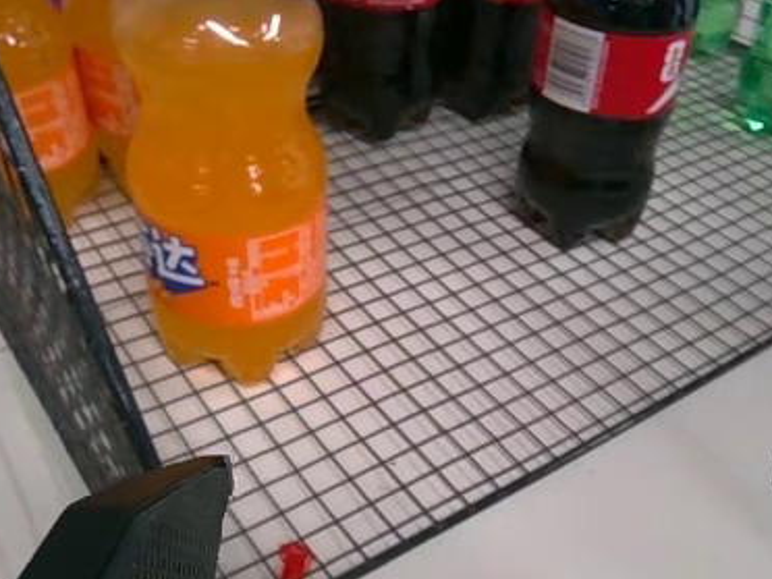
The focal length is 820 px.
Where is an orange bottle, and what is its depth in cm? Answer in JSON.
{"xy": [216, 32], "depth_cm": 20.6}
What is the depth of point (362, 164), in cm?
38.5
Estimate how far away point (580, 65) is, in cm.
29.8
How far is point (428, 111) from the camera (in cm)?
40.5
